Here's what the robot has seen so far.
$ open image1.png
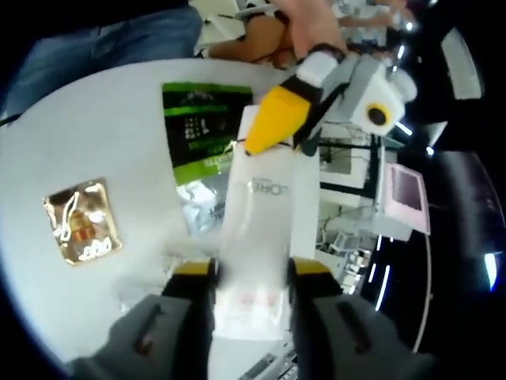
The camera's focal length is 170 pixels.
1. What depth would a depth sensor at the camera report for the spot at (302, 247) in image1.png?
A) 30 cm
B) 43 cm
B
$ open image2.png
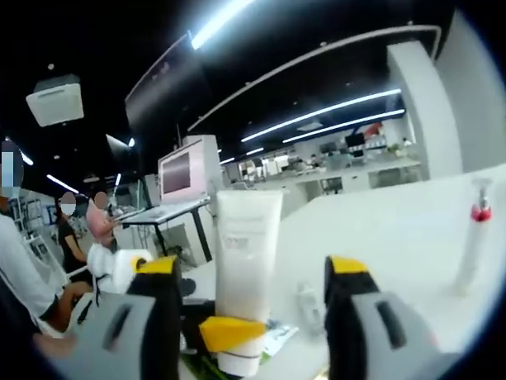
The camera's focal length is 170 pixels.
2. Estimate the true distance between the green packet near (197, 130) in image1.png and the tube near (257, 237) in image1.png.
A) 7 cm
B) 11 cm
B
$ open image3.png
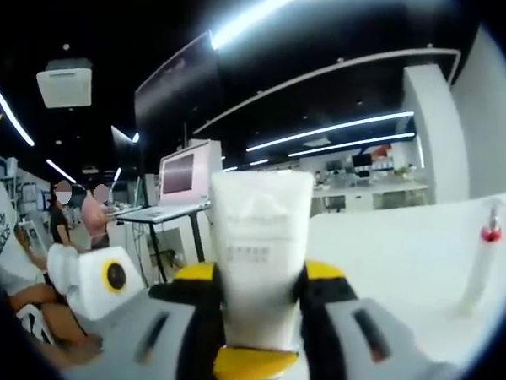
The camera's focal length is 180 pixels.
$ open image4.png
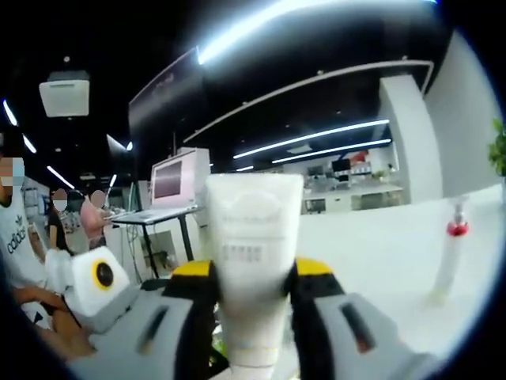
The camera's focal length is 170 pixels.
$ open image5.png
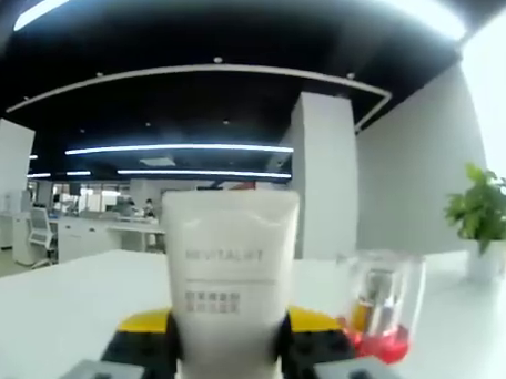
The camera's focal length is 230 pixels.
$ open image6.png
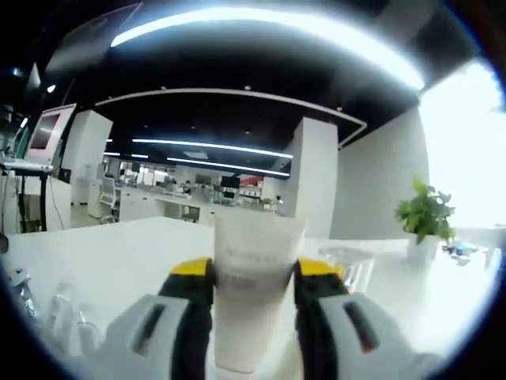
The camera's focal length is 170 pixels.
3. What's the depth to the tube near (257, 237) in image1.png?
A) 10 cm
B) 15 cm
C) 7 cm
A
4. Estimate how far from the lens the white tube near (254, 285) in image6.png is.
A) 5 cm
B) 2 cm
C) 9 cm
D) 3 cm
C
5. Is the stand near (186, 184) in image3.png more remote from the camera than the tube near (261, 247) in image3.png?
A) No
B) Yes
B
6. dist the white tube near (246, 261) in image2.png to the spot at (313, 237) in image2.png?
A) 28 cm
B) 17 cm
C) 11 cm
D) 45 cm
D
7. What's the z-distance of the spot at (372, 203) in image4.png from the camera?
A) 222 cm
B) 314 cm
A
